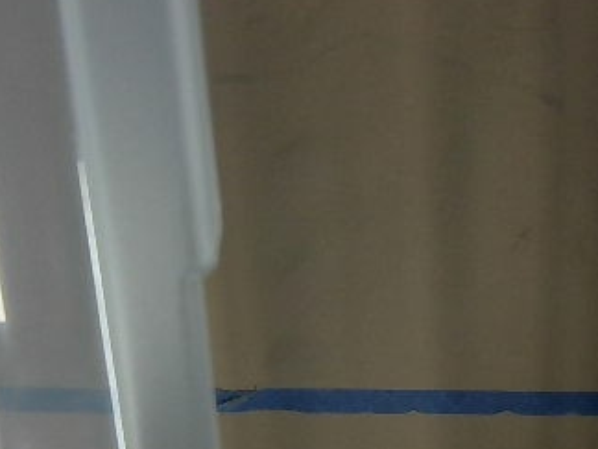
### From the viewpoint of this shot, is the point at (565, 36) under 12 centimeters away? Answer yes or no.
no

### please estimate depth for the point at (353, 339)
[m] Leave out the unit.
0.32

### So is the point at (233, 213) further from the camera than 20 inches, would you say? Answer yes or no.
no

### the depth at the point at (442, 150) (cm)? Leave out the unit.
30

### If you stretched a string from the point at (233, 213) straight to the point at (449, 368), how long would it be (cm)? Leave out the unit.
10

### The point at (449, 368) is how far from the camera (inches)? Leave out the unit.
13

